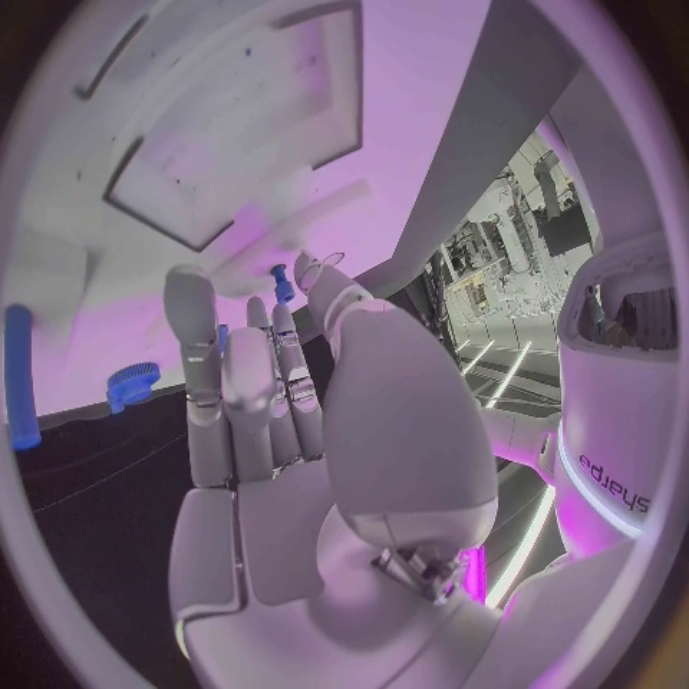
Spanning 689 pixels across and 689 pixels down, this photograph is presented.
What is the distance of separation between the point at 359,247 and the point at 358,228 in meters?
0.035

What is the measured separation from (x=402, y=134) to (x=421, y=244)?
23.1cm

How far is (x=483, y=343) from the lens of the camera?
3678 millimetres

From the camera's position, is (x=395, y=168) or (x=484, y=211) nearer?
(x=395, y=168)

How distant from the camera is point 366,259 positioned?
219 mm

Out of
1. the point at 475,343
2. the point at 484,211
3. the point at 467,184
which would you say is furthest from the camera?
the point at 475,343

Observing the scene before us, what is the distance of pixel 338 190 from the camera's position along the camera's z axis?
0.306 ft

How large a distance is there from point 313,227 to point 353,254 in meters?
0.082

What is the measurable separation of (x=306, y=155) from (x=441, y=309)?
70.1cm

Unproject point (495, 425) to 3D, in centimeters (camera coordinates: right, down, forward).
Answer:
(36.2, 15.1, 34.5)

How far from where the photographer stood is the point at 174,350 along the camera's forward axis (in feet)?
0.507

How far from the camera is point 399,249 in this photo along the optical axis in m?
0.248

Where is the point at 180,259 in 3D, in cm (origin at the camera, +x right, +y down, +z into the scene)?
(-7.9, -3.4, 7.5)

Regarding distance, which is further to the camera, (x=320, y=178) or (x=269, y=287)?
(x=269, y=287)

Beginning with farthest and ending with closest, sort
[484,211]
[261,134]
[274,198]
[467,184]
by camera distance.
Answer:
1. [484,211]
2. [467,184]
3. [274,198]
4. [261,134]

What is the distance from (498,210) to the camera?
1.695m

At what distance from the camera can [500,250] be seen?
2344mm

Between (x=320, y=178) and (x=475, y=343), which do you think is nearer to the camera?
(x=320, y=178)

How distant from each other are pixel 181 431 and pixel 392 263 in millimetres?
878

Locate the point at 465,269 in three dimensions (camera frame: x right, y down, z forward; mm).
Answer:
(2396, -1121, 3088)

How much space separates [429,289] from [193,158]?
76.8 centimetres

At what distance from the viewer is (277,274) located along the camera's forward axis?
0.411ft

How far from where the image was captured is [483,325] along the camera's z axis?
352.6cm
